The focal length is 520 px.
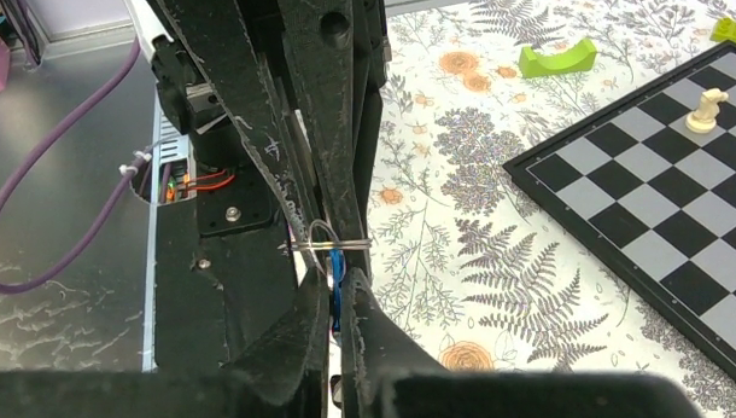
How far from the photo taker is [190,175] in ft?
1.719

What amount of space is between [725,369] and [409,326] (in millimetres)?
221

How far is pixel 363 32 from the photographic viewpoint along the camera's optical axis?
163 millimetres

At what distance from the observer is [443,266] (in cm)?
44.6

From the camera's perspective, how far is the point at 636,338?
1.314 feet

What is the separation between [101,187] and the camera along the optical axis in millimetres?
519

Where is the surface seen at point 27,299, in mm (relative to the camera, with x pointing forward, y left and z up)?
(441, 302, -80)

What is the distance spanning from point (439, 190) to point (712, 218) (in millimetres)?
224

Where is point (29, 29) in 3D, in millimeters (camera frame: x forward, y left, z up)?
(656, 444, 235)

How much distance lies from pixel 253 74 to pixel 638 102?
498 millimetres

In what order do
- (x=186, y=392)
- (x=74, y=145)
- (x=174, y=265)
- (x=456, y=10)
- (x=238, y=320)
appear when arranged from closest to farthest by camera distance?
1. (x=186, y=392)
2. (x=238, y=320)
3. (x=174, y=265)
4. (x=74, y=145)
5. (x=456, y=10)

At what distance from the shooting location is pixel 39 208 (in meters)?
0.507

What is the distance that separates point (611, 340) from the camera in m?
0.400

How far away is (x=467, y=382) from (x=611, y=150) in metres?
0.508

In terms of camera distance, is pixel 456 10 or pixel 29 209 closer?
pixel 29 209

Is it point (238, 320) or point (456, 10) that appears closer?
point (238, 320)

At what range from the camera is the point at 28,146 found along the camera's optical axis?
0.563m

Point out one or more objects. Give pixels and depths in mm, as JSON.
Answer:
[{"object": "blue tag", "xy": [336, 270], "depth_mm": 143}]
